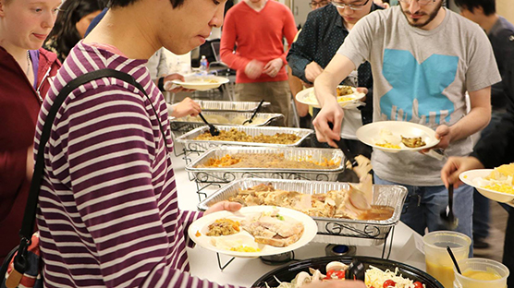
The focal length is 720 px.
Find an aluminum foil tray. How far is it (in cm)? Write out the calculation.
Position in the image: (324, 222)
Edges: (207, 197), (397, 221)
Span in pixels = sqrt((397 - 207)^2 + (221 - 197)^2) = 192 px
Actual span ≈ 43.4 cm
Distance from the camera = focal length * actual span / span in pixels = 720 * 43.4 / 192 = 162.8 cm
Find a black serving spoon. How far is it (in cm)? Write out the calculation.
Position in the image: (449, 211)
Edges: (448, 228), (450, 185)
Span in pixels = sqrt((450 - 448)^2 + (228 - 185)^2) = 43 px
Actual span ≈ 10.0 cm
Distance from the camera = focal length * actual span / span in pixels = 720 * 10.0 / 43 = 167.4 cm
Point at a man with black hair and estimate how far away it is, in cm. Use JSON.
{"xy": [418, 83], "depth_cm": 209.7}
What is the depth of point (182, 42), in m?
1.208
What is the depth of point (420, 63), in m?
2.100
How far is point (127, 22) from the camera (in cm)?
118.1
